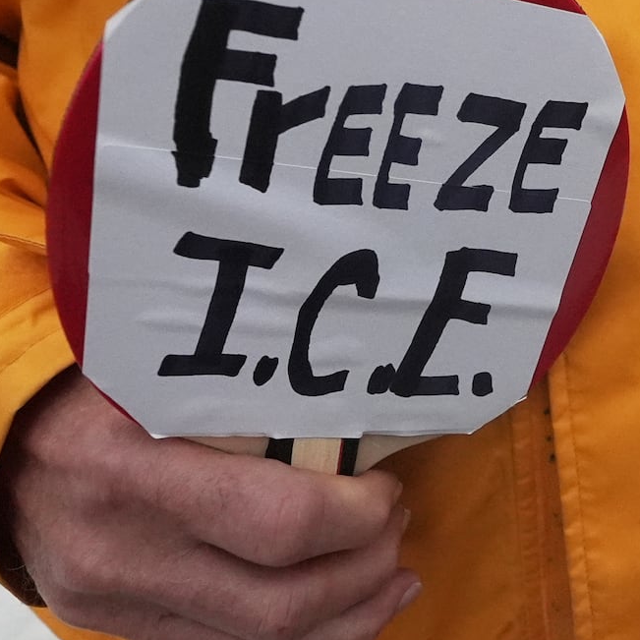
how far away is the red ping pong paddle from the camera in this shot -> 27.3 centimetres
